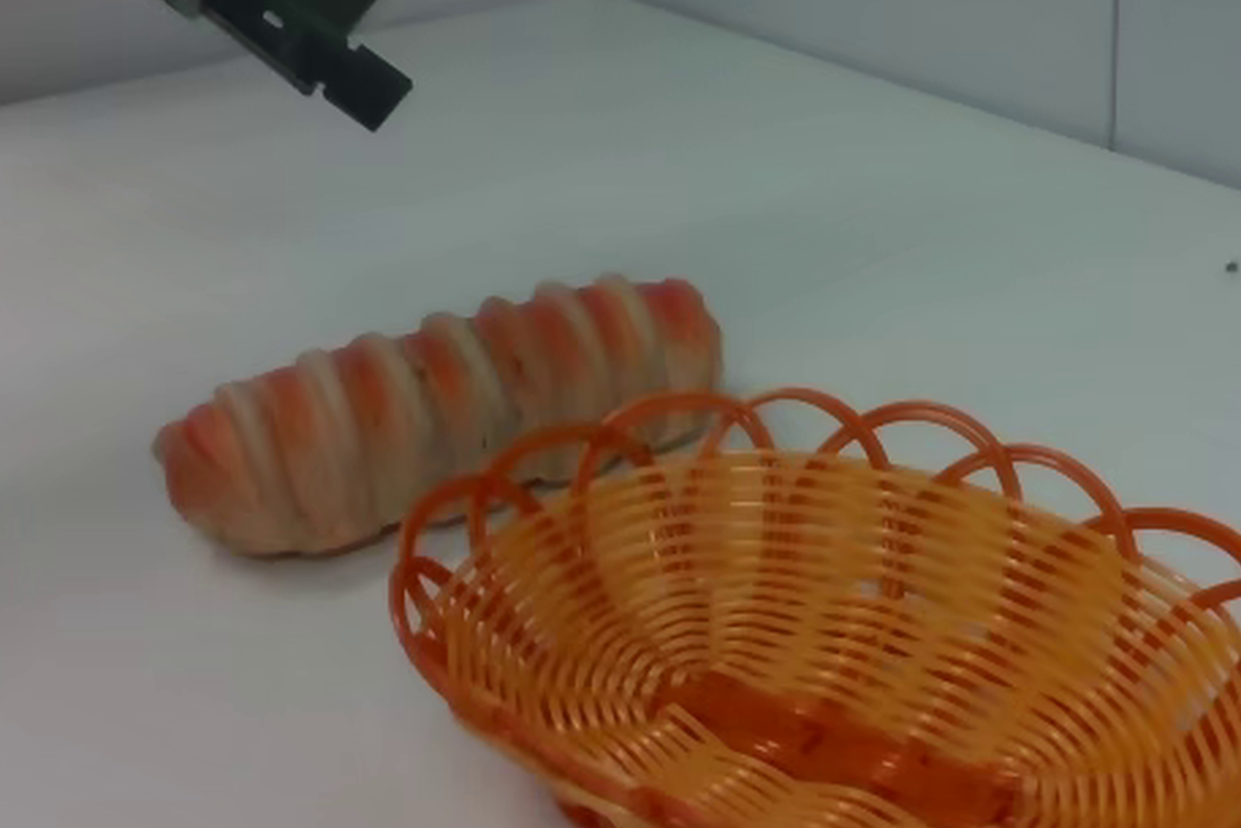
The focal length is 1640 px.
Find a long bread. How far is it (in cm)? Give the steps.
Location: (433, 411)
Endpoints: (176, 510), (706, 308)
Size in the image = sqrt((706 - 176)^2 + (510 - 308)^2) = 567 px
Real size: about 14.2 cm
Depth = focal length * real size / size in the image = 1640 * 14.2 / 567 = 41.1 cm
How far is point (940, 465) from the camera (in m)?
0.42
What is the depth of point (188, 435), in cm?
40.0
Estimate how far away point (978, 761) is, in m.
0.31
